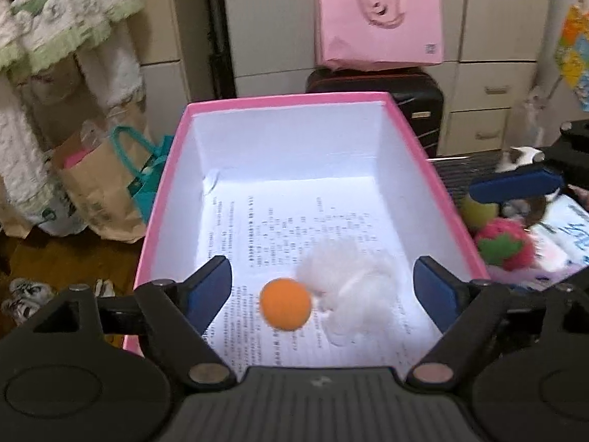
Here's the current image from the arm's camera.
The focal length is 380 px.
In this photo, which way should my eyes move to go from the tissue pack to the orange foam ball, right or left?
left
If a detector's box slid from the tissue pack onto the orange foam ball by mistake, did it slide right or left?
left
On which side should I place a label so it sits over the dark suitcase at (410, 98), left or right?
right
